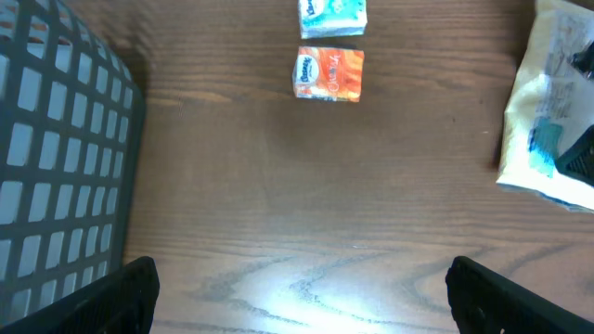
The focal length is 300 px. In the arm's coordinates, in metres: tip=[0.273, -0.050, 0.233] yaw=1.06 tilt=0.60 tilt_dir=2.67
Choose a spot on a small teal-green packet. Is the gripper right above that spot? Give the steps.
Small teal-green packet: at (330, 18)
Going straight down, the gripper lands at: (304, 229)
Error right in the picture ≈ 0.028 m
Error up in the picture ≈ 0.232 m
Picture right, in the arm's axes = (cos(yaw), sin(yaw)) = (cos(1.06), sin(1.06)) = (0.489, 0.872)
Picture up, in the arm's axes = (-sin(yaw), cos(yaw)) = (-0.872, 0.489)
Move = error right × picture right + error up × picture up = 0.028 × (0.489, 0.872) + 0.232 × (-0.872, 0.489) = (-0.189, 0.138) m
New position = tip + move = (0.273, -0.050) + (-0.189, 0.138) = (0.084, 0.088) m
Length of the move = √((-0.189)² + 0.138²) = 0.234 m
Lined up (within 0.02 m)? 0.234 ≥ 0.02, so no
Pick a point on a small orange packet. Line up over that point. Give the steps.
Small orange packet: at (329, 66)
Going straight down, the gripper lands at: (304, 229)
Error right in the picture ≈ 0.026 m
Error up in the picture ≈ 0.177 m
Picture right, in the arm's axes = (cos(yaw), sin(yaw)) = (cos(1.06), sin(1.06)) = (0.489, 0.872)
Picture up, in the arm's axes = (-sin(yaw), cos(yaw)) = (-0.872, 0.489)
Move = error right × picture right + error up × picture up = 0.026 × (0.489, 0.872) + 0.177 × (-0.872, 0.489) = (-0.142, 0.109) m
New position = tip + move = (0.273, -0.050) + (-0.142, 0.109) = (0.131, 0.059) m
Length of the move = √((-0.142)² + 0.109²) = 0.179 m
Already lined up (within 0.02 m)? 0.179 ≥ 0.02, so no
